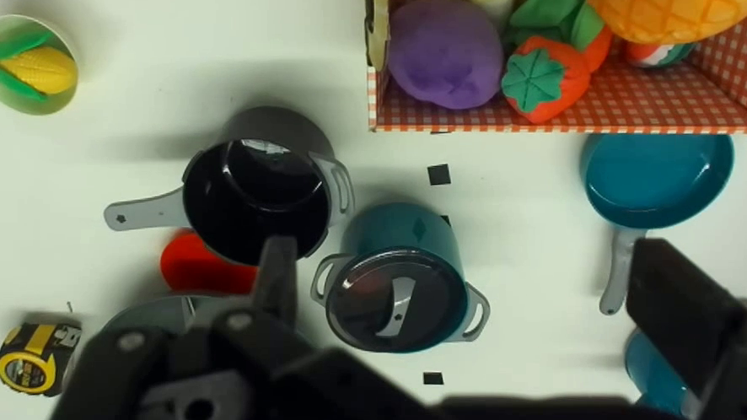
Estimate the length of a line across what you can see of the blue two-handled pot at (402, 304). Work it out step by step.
Physical size ≈ 12.1 cm
Edges: (328, 321), (459, 255)
Size in the image = √((459 - 328)² + (321 - 255)²) = 147 px
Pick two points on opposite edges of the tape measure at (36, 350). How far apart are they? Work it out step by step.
Physical size ≈ 7.5 cm
Edges: (23, 392), (46, 323)
Size in the image = √((46 - 23)² + (392 - 323)²) = 73 px
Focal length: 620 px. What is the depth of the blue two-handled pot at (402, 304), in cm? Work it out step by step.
Depth = focal length · physical size / size in the image = 620 · 12.1 / 147 = 51.0 cm
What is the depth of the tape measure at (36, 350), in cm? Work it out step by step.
Depth = focal length · physical size / size in the image = 620 · 7.5 / 73 = 63.7 cm
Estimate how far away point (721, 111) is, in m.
0.411
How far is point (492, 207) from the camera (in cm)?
55.9
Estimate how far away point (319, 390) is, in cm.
8.9
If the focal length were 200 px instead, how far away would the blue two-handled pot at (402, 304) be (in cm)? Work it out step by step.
Depth = focal length · physical size / size in the image = 200 · 12.1 / 147 = 16.5 cm
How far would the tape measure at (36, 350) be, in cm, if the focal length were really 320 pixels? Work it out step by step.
Depth = focal length · physical size / size in the image = 320 · 7.5 / 73 = 32.9 cm
